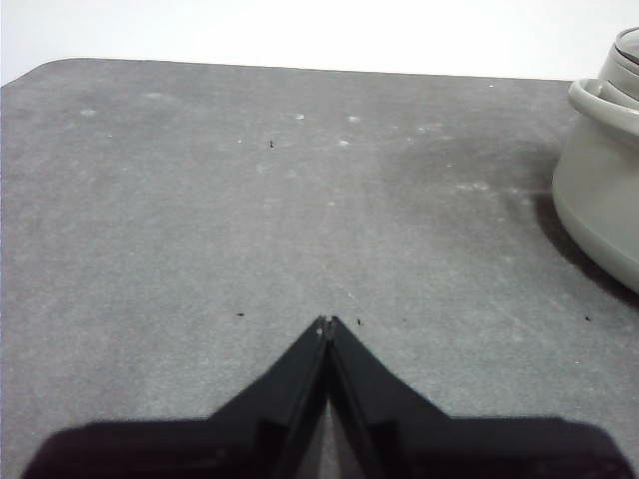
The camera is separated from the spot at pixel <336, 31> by 67.5 cm.
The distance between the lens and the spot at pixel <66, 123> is 48.6 cm.
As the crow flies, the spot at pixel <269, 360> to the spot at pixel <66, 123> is 39.1 cm.
